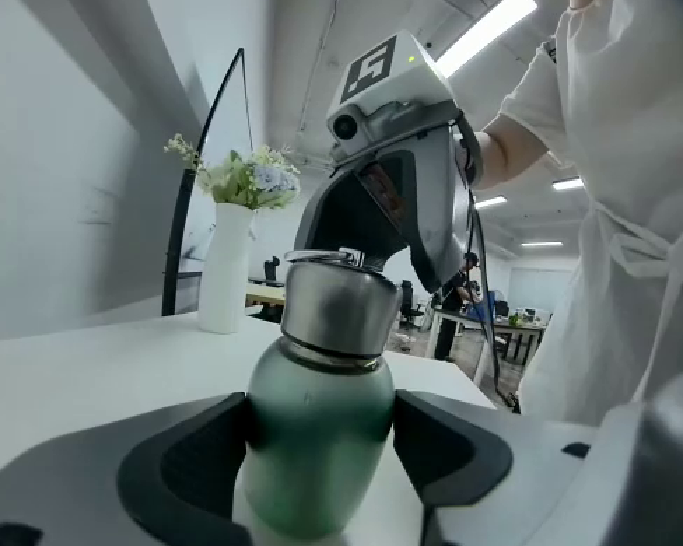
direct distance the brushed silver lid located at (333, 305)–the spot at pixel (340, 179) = 4.2 in
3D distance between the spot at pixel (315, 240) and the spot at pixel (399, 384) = 10.3 in
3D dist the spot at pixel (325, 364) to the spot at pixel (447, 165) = 4.4 in
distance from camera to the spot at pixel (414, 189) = 3.9 in
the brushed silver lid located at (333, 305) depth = 3.4 in
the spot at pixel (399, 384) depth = 11.3 in
